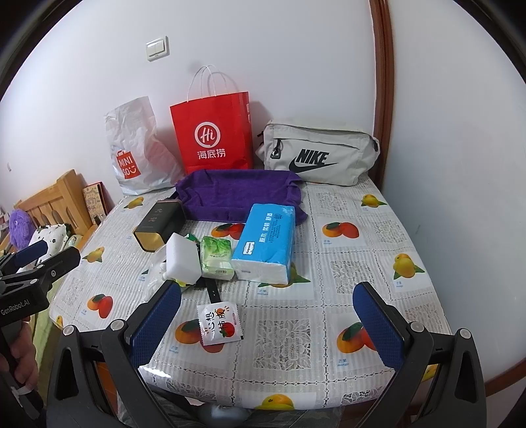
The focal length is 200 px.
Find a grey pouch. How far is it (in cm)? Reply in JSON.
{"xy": [315, 154], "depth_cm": 55.1}
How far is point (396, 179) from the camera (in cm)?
61.9
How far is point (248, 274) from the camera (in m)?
0.331
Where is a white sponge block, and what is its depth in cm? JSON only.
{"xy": [182, 256], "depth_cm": 29.4}
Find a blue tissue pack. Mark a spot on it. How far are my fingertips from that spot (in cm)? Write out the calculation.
Where the fingertips would meet: at (268, 280), depth: about 12.9 cm
Blue tissue pack: at (266, 242), depth: about 33.2 cm
Forward = object depth - fingertip depth = 33.2 - 12.9 = 20.3 cm
Right of the fingertips: about -0.2 cm
Down from the fingertips: about -0.7 cm
Straight-line distance = sqrt(forward^2 + right^2 + down^2) = sqrt(20.3^2 + (-0.2)^2 + (-0.7)^2) = 20.3 cm
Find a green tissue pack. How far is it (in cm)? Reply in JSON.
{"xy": [217, 258], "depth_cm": 32.9}
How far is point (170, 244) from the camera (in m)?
0.311
